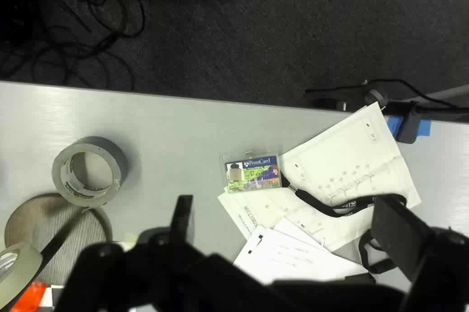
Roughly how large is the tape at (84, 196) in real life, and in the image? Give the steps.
Real span: about 11.1 cm
Edge pixels: (64, 197), (116, 145)
Span in the image = sqrt((116 - 64)^2 + (197 - 145)^2) = 74 px
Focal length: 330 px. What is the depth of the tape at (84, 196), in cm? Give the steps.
Distance = focal length * real span / span in the image = 330 * 11.1 / 74 = 49.5 cm
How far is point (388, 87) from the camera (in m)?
1.307
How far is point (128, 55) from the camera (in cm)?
124.1
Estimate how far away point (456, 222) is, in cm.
61.4
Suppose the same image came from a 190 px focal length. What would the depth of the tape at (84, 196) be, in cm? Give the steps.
Distance = focal length * real span / span in the image = 190 * 11.1 / 74 = 28.5 cm
